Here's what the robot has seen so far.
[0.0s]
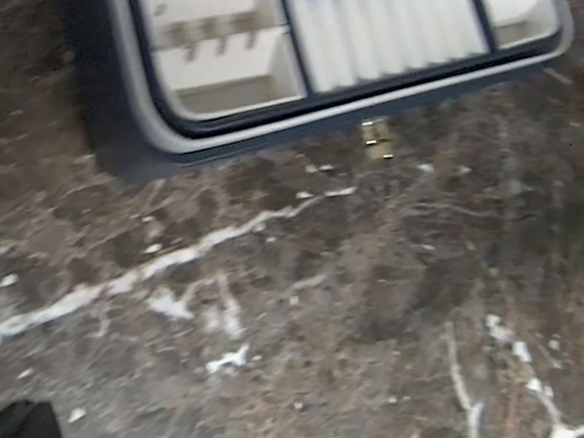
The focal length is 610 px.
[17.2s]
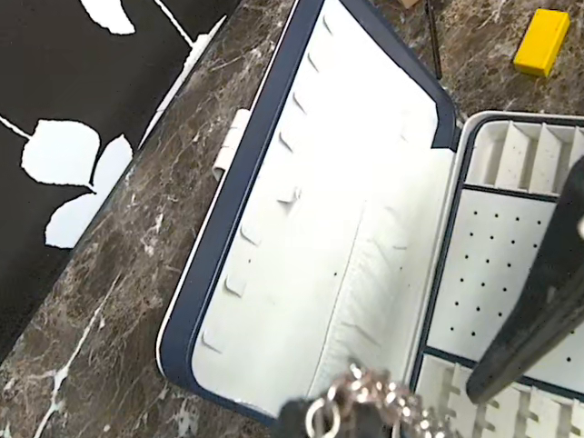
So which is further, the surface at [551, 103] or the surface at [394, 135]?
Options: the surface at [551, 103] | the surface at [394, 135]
the surface at [551, 103]
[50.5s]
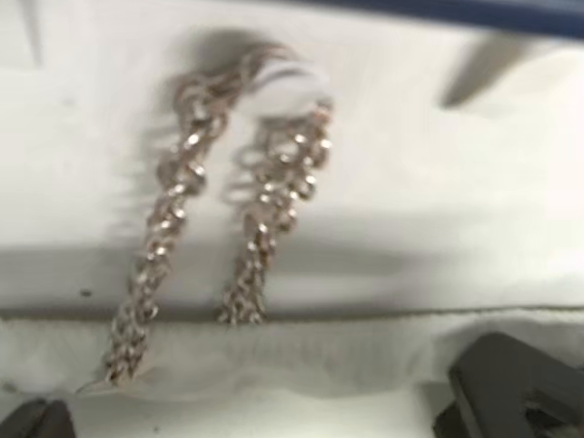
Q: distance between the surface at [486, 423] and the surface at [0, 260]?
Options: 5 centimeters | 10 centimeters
10 centimeters
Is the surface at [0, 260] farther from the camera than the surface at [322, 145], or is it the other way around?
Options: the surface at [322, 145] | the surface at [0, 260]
the surface at [0, 260]
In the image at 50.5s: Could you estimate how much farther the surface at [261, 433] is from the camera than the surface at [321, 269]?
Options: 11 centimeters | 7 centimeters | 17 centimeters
7 centimeters
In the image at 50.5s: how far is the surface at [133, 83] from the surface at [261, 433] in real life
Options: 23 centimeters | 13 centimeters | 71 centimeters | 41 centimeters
13 centimeters
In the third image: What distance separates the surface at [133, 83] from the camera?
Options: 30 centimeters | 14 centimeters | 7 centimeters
7 centimeters
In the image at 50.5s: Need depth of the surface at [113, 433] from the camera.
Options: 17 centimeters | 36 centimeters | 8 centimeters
17 centimeters
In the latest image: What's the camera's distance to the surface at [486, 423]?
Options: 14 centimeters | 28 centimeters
14 centimeters
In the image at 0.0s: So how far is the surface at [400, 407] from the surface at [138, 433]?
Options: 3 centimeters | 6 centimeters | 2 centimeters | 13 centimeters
13 centimeters
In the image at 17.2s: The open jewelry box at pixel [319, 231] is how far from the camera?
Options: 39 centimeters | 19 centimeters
39 centimeters
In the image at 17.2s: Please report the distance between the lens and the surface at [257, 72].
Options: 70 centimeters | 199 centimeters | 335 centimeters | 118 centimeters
70 centimeters
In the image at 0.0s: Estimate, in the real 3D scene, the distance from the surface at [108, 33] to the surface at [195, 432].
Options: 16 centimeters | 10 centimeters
16 centimeters
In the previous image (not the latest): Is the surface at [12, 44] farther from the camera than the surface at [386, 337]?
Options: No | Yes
Yes
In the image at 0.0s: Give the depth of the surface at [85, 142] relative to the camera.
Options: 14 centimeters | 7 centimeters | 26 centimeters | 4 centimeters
26 centimeters
